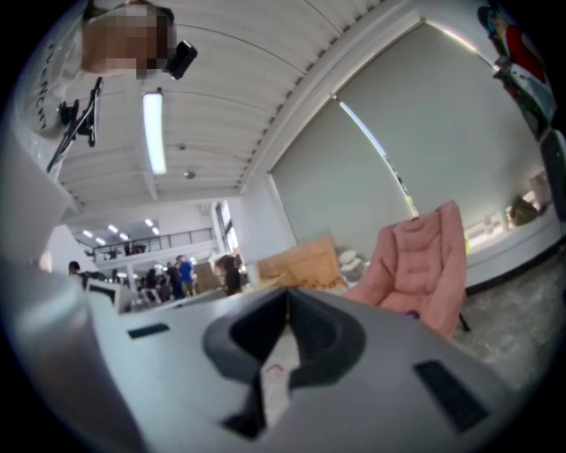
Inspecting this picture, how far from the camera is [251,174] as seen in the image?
2.616 metres

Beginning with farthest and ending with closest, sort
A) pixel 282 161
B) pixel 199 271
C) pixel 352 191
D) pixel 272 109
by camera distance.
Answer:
1. pixel 199 271
2. pixel 282 161
3. pixel 272 109
4. pixel 352 191

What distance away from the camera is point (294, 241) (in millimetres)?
2266

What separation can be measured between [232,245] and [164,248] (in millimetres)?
2293

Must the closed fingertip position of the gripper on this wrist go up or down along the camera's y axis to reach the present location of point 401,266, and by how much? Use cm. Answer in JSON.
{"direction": "down", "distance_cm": 24.9}

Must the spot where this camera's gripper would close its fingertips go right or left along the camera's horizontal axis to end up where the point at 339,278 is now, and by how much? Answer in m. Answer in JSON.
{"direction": "right", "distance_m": 0.591}

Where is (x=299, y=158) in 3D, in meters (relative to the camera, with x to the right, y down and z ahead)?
(0.203, -0.995, 1.929)

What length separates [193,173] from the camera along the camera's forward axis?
1741mm

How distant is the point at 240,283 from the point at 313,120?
245.8 centimetres

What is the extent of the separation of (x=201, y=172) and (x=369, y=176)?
8.973 feet

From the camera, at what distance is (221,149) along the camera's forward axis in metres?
1.952

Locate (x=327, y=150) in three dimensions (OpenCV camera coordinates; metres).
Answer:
(0.532, -0.931, 1.547)

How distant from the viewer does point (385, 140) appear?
1.016 meters

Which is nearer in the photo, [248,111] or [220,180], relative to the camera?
[248,111]

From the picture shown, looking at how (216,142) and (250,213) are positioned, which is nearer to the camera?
(216,142)

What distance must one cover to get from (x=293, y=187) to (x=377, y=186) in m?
1.263

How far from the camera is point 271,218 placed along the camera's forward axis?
239.1 cm

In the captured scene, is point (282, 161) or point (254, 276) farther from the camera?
point (282, 161)

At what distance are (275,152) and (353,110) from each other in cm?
138.1

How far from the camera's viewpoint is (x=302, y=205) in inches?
79.82

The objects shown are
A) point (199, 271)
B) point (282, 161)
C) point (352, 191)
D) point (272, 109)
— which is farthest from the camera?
point (199, 271)

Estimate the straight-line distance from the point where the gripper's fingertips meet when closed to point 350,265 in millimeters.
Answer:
1471

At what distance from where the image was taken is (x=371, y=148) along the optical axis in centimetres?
113.8

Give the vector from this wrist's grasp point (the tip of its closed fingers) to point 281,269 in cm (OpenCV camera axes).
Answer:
(-7.0, 74.0, 211.1)

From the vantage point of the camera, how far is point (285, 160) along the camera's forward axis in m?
2.167

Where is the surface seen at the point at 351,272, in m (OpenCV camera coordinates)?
(0.703, 0.534, 1.302)

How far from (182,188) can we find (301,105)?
8.831 feet
